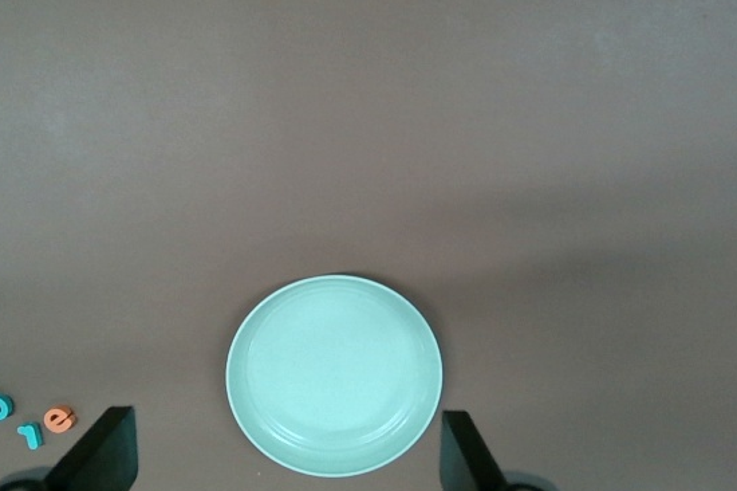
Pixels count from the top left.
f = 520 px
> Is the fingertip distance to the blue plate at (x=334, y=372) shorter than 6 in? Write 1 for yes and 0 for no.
0
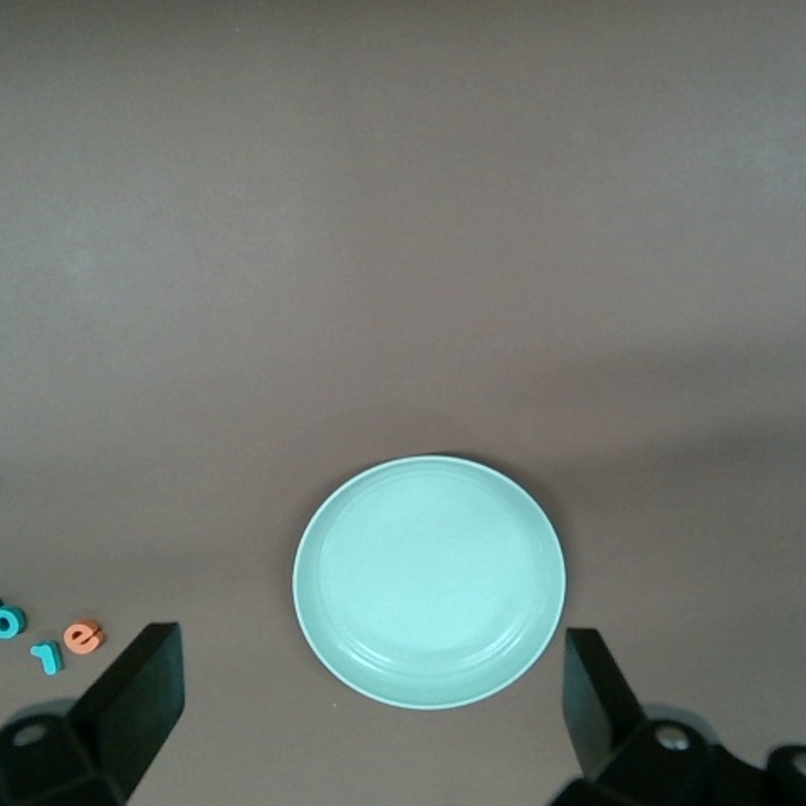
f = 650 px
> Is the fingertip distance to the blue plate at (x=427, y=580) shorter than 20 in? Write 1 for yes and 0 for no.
1
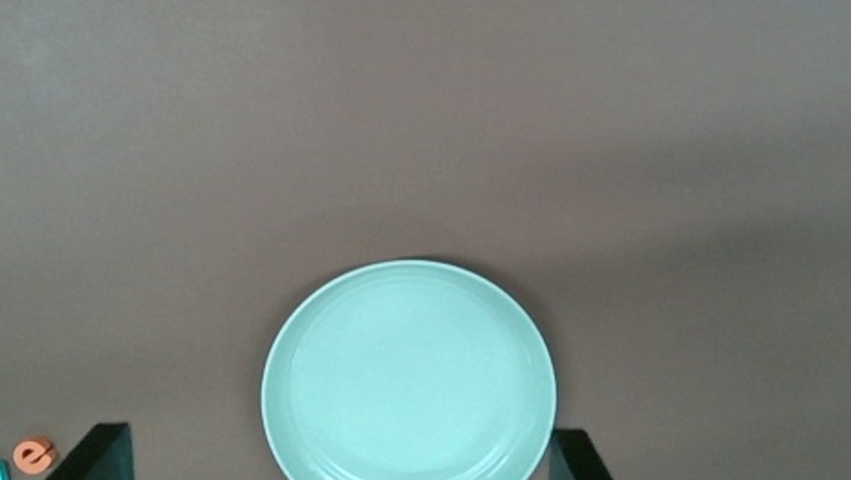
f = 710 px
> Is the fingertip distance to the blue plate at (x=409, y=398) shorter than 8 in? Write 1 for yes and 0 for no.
0
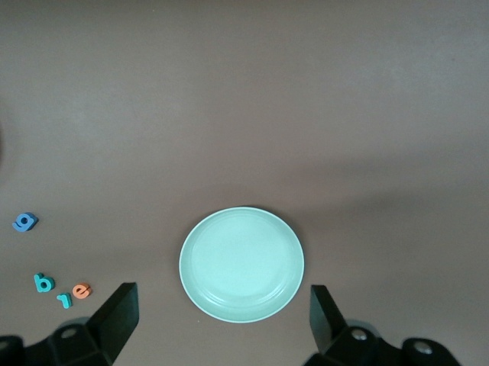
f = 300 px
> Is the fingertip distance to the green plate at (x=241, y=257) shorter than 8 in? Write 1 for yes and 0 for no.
0
